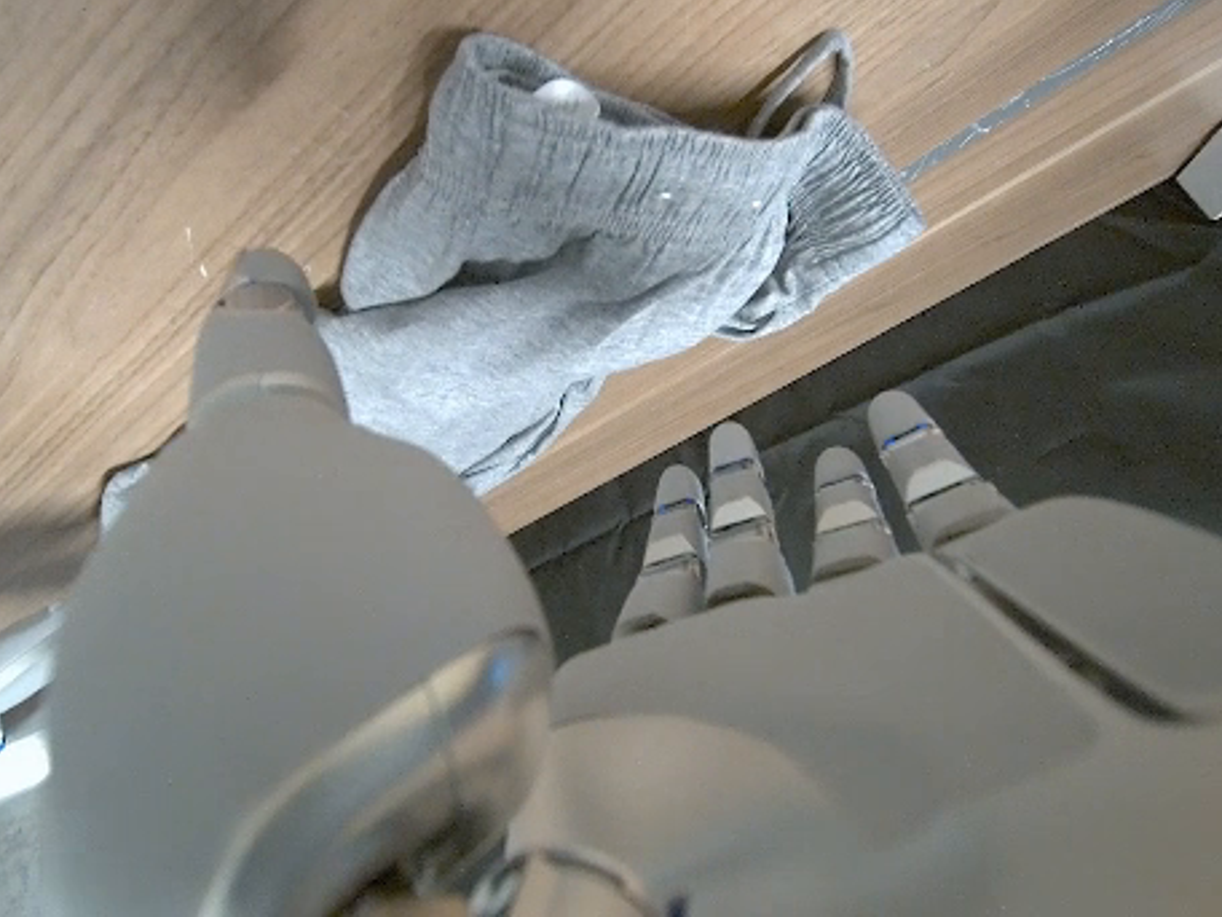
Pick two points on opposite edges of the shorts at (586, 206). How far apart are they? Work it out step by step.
Physical size: about 13.2 cm
Edges: (493, 37), (668, 354)
Size in pixels = sqrt((668 - 493)^2 + (354 - 37)^2) = 362 px
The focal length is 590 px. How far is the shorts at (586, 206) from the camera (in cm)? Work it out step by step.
Distance = focal length * physical size / size in pixels = 590 * 13.2 / 362 = 21.5 cm
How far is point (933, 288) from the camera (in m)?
0.51
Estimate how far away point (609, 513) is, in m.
0.66
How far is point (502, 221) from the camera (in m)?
0.20
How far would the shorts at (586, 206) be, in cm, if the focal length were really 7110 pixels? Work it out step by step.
Distance = focal length * physical size / size in pixels = 7110 * 13.2 / 362 = 259.3 cm
